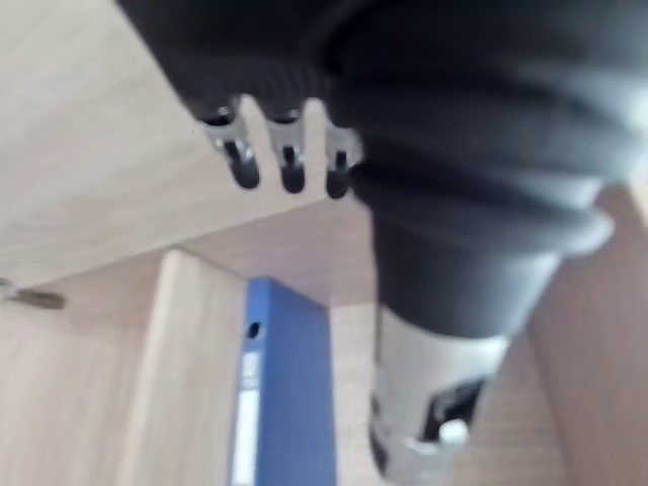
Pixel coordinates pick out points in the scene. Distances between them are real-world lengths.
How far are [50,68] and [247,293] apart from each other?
0.307 metres

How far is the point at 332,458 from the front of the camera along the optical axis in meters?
0.489

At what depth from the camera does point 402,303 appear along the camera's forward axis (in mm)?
78

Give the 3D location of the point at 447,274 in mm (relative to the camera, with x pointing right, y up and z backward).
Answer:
(23, -5, -62)

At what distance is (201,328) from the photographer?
1.143 ft

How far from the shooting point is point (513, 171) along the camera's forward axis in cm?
5.2

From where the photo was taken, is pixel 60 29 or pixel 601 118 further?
pixel 60 29

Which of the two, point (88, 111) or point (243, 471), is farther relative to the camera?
point (243, 471)

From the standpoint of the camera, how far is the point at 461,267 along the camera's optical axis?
60 mm

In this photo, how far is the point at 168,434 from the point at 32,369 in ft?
1.281

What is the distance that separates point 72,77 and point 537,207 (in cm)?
23.3

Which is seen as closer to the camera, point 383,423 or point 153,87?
point 383,423

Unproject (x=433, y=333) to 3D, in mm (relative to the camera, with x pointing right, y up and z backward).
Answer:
(26, -22, -79)

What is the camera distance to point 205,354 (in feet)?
1.135

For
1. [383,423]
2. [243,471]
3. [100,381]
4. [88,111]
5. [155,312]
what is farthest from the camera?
[100,381]

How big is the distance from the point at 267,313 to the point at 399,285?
1.175ft

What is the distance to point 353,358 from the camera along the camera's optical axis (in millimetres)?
550

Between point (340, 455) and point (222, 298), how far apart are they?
0.340m

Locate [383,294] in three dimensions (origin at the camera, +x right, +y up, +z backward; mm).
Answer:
(14, -12, -84)

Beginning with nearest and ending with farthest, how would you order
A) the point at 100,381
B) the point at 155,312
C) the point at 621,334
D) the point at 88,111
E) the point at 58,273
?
the point at 88,111, the point at 621,334, the point at 155,312, the point at 58,273, the point at 100,381

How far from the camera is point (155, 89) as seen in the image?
174 mm

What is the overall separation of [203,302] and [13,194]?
18.9 cm

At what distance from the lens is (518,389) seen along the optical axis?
1.570 ft
